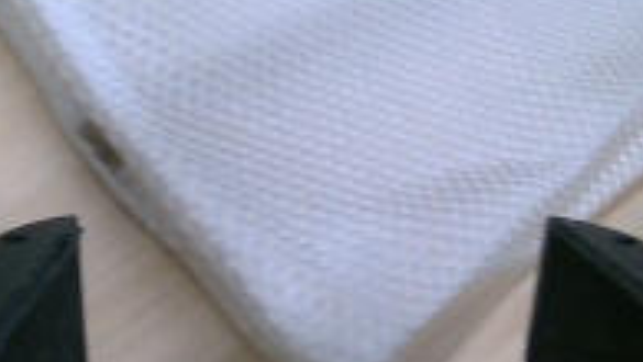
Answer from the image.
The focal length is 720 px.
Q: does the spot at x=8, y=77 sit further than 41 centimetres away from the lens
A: No
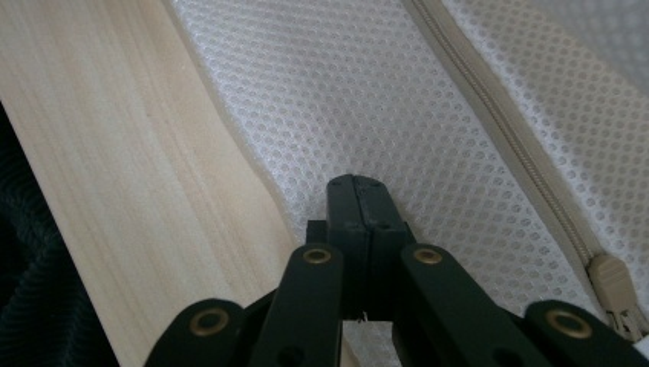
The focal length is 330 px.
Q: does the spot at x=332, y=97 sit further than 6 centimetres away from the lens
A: Yes
